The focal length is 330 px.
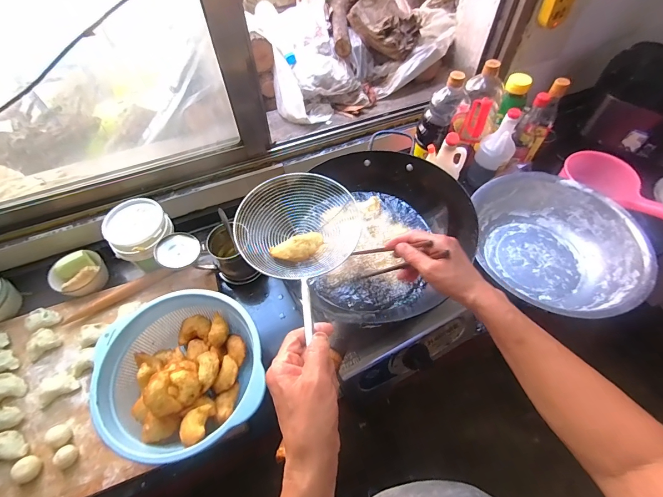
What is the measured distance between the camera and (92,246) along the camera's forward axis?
80.0 centimetres

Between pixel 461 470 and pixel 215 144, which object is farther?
pixel 215 144

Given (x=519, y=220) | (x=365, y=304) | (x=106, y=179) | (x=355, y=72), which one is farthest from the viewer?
(x=355, y=72)

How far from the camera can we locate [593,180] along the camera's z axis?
854 mm

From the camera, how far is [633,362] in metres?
1.348

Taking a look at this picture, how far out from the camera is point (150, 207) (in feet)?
2.405

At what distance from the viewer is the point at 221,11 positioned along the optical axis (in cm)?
57.6

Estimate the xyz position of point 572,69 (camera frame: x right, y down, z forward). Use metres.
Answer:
(0.709, -0.528, 0.963)

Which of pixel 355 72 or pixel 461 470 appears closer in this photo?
pixel 461 470

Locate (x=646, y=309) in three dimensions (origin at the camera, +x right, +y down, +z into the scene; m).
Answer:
(1.239, 0.241, 1.289)

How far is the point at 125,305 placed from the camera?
2.383ft

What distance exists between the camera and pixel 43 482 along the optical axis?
0.558m

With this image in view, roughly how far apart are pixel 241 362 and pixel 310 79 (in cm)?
76.7

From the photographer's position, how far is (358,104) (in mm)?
968

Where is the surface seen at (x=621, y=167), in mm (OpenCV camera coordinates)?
(720, -201, 815)

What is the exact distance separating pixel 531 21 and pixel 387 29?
0.366 meters

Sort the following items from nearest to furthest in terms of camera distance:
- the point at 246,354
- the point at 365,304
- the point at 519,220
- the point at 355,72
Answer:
the point at 365,304 → the point at 246,354 → the point at 519,220 → the point at 355,72

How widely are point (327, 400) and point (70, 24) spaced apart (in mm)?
1498

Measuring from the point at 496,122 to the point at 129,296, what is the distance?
100.1cm

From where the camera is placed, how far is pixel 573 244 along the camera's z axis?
814mm

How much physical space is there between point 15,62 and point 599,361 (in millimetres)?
2467

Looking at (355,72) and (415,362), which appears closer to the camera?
(415,362)

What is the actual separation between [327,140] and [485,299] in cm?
62.8
